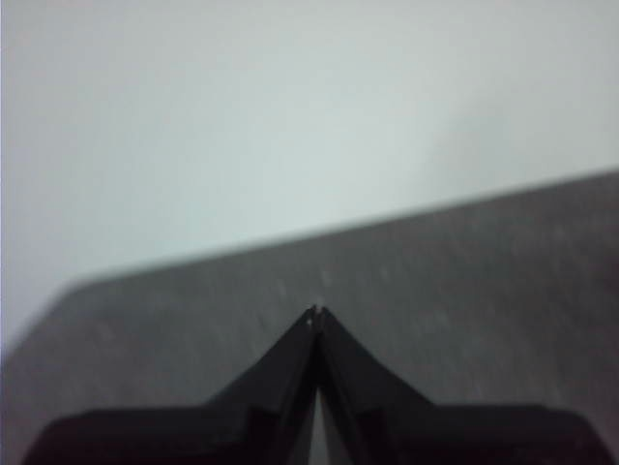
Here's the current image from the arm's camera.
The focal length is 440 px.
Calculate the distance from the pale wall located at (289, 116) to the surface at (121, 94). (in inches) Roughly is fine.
10
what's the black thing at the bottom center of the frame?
the gripper's fingers
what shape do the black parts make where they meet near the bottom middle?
a point, like an upside-down V
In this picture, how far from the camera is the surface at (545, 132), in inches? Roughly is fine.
31
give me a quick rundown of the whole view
Blurry, dim shot with a plain pale area across the top and a dark grey surface below it. The black gripper pokes in from the bottom edge. No clear objects on the surface, just a faint dark reddish patch at the right edge.
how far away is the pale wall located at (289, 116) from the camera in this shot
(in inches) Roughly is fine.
29
